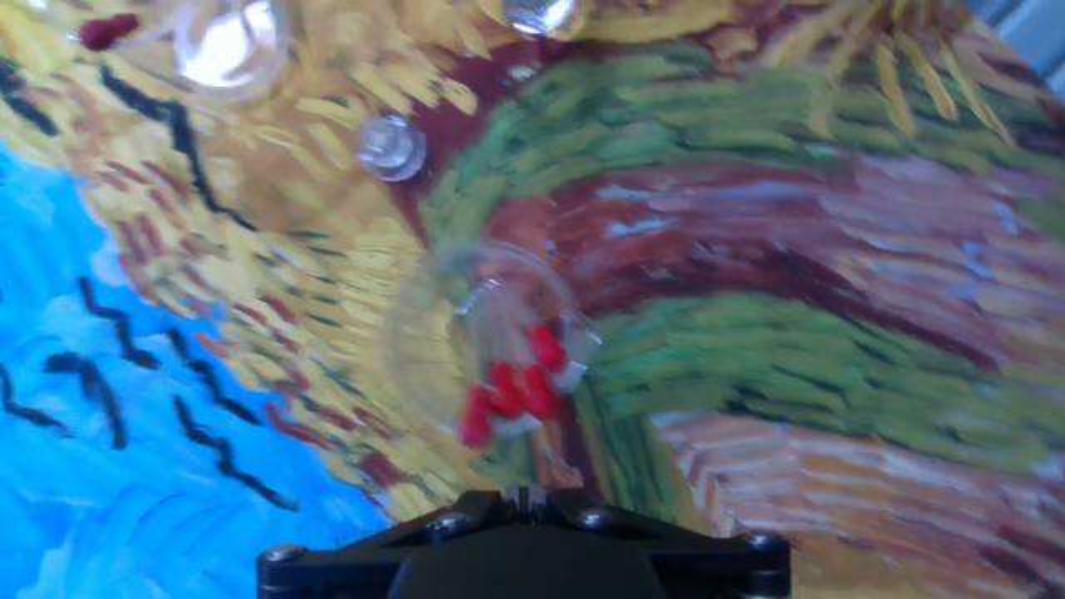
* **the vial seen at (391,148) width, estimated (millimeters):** 40
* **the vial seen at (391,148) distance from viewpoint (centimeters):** 43.3
